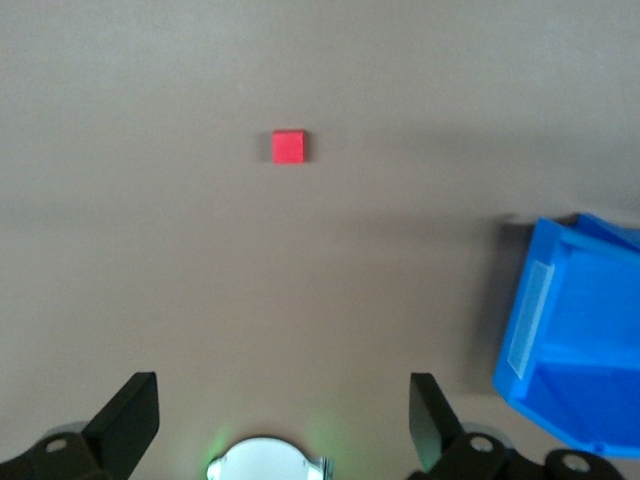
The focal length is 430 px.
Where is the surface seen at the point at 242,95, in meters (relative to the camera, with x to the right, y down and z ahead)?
(-0.088, -0.164, 0.483)

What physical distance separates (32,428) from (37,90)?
0.52 meters

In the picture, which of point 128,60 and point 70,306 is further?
point 70,306

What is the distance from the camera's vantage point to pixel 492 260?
0.55 metres

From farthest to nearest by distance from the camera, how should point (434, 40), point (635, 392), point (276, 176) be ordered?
1. point (635, 392)
2. point (276, 176)
3. point (434, 40)

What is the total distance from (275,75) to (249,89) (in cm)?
3.3

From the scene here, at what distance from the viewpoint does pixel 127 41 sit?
46.6 cm

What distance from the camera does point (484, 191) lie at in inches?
20.28

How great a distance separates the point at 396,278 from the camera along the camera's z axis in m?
0.56

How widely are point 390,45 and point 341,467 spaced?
60.7 centimetres

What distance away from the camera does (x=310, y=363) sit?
0.61m

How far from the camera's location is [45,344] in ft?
1.99

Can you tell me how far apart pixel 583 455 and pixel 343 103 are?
0.44 metres

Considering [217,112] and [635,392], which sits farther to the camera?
[635,392]

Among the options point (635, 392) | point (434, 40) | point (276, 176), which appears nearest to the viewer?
point (434, 40)

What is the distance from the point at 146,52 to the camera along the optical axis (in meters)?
0.47

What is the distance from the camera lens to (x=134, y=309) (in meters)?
0.58

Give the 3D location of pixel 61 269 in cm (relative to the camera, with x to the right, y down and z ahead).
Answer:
(-34.7, 3.9, 56.5)

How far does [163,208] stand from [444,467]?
0.50 meters

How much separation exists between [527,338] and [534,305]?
4.3 centimetres

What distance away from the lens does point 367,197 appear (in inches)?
20.50

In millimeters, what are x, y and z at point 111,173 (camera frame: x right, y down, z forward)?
(-256, -82, 518)
